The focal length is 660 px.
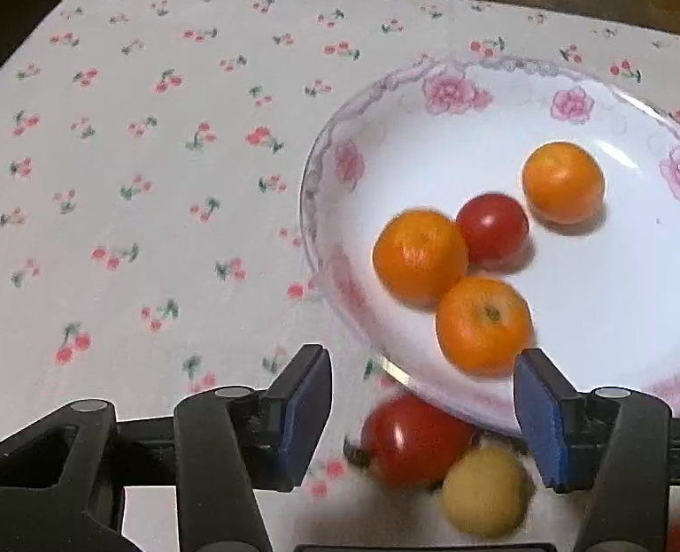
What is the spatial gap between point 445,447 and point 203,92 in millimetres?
216

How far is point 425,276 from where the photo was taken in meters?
0.23

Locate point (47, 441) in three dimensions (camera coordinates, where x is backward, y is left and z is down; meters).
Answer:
(-0.094, 0.046, 0.026)

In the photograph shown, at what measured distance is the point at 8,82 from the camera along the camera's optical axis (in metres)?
0.32

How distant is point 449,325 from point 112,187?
16.0 centimetres

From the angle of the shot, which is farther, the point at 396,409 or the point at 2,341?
the point at 2,341

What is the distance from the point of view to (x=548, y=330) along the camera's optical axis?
24.1cm

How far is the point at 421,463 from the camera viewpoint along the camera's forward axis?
0.20 metres

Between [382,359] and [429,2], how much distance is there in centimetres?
25.0

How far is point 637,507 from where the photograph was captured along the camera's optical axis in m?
0.07

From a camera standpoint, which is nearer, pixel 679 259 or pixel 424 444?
pixel 424 444

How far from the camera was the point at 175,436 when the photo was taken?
9.6 cm

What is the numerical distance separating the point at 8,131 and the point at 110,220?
0.09 metres

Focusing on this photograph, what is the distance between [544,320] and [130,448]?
183 mm

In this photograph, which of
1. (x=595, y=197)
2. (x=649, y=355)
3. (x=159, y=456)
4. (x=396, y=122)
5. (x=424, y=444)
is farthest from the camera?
(x=396, y=122)

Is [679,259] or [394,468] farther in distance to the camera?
[679,259]

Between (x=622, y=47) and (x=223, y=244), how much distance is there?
253 millimetres

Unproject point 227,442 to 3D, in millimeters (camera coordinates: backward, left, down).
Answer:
(-92, 17, 24)

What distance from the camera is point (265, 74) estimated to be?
33.1 cm

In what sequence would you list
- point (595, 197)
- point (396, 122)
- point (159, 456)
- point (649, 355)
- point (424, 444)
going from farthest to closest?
point (396, 122)
point (595, 197)
point (649, 355)
point (424, 444)
point (159, 456)

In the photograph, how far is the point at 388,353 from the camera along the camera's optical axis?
208 mm

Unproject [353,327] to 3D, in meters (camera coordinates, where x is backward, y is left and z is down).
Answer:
(-0.207, -0.004, 0.016)

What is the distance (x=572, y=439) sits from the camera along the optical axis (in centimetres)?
10.3
